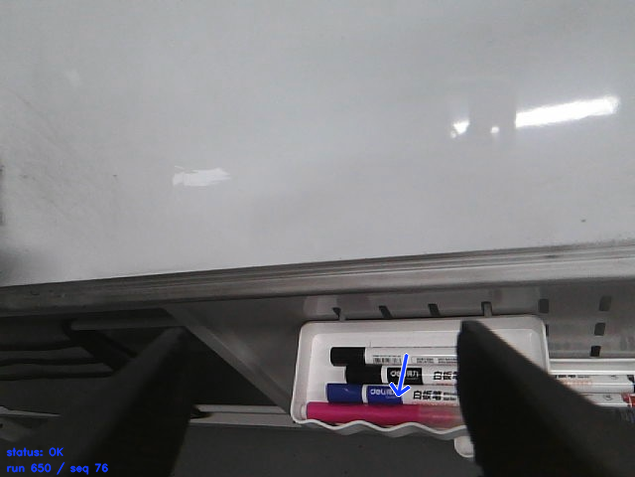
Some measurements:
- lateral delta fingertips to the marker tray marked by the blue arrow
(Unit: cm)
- 6.2 cm right
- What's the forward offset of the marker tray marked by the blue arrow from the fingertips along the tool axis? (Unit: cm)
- 21.0 cm
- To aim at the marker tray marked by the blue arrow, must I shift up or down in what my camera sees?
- down
